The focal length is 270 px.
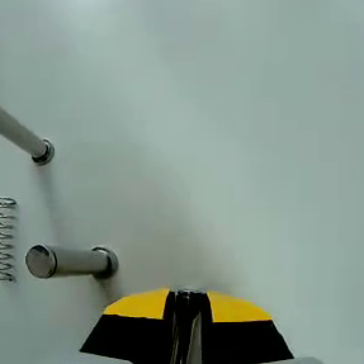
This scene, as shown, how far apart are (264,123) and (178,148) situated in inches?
2.04

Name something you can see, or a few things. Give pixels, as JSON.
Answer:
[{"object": "held pin", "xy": [179, 341]}]

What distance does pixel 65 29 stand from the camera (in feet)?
0.623

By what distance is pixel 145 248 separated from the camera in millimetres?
134

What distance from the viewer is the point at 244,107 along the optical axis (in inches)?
5.95

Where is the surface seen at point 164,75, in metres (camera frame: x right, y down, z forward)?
(-0.011, -0.068, 0.163)

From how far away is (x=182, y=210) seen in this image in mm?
138

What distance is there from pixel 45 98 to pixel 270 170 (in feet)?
0.521

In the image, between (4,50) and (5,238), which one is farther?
(4,50)

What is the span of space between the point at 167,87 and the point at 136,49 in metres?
0.044

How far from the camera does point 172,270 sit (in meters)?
0.130

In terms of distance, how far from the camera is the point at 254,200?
13.6cm

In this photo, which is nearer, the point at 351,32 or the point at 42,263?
the point at 42,263

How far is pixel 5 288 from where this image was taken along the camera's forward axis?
133 mm

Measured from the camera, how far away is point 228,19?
0.174 meters

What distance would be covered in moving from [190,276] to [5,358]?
5.46 inches

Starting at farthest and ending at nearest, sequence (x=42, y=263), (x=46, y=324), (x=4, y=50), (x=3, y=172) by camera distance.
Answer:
(x=4, y=50) > (x=3, y=172) > (x=46, y=324) > (x=42, y=263)

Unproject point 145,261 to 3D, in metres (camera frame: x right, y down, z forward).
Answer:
(-0.019, 0.041, 0.132)
